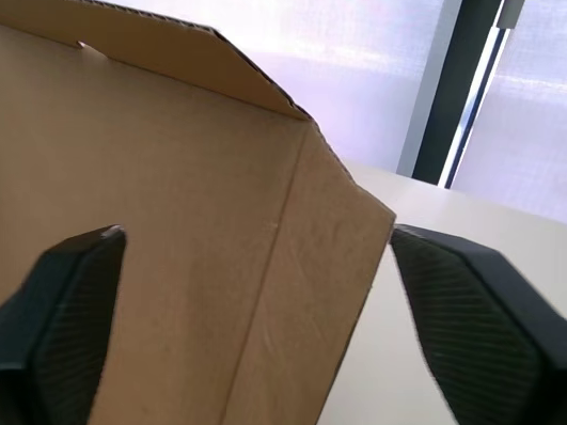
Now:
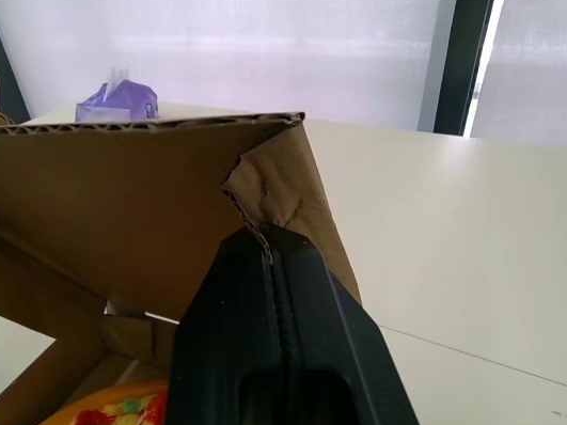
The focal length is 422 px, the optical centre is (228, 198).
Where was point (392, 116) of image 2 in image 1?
[375, 147]
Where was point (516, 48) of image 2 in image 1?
[515, 93]
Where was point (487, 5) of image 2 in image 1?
[487, 40]
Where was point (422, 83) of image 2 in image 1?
[410, 116]
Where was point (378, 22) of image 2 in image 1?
[370, 43]
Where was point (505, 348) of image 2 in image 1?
out of view
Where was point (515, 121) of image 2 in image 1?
[505, 173]
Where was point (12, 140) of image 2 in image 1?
on the gripper
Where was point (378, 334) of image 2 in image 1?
on the gripper
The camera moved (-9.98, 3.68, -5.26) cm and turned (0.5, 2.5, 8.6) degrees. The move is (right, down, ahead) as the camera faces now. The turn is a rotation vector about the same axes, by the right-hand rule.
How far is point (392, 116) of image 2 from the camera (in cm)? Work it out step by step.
Match in image 1: (375, 147)
Lens distortion: small
Corrected for the turn = (375, 147) rotated by (-0.5, -2.5, -8.6) degrees = (346, 132)
Parallax in x = 346 - 392 = -46 px
Pixels from centre = 346 - 228 = 118 px
Depth = (focal length · move right - pixels from centre · move ahead) / parallax = (422 · (-9.98) - 118 · (-5.26)) / (-46) = (-4211.56 - (-620.68)) / (-46) = -3590.88 / (-46) = 78.1 cm
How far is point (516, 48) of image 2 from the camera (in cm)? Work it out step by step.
Match in image 1: (515, 93)
Lens distortion: small
Corrected for the turn = (515, 93) rotated by (-0.5, -2.5, -8.6) degrees = (470, 61)
Parallax in x = 470 - 516 = -46 px
Pixels from centre = 470 - 228 = 242 px
Depth = (focal length · move right - pixels from centre · move ahead) / parallax = (422 · (-9.98) - 242 · (-5.26)) / (-46) = (-4211.56 - (-1272.92)) / (-46) = -2938.64 / (-46) = 63.9 cm
